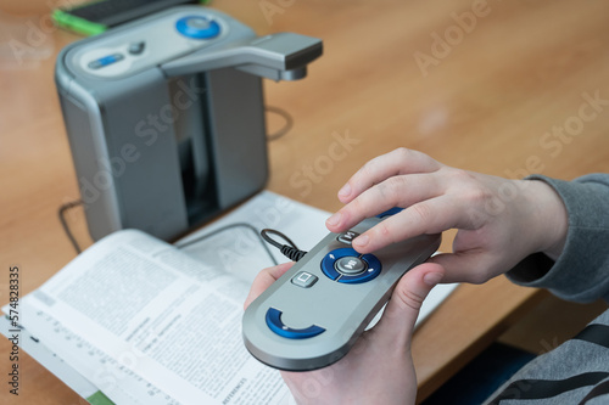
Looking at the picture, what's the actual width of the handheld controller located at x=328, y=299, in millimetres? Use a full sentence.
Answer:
A grasp on the handheld controller located at x=328, y=299 requires a jaw opening of about 69 mm.
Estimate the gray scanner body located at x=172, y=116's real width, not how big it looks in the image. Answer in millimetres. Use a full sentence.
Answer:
To fit around the gray scanner body located at x=172, y=116, the fingers should spread 202 mm.
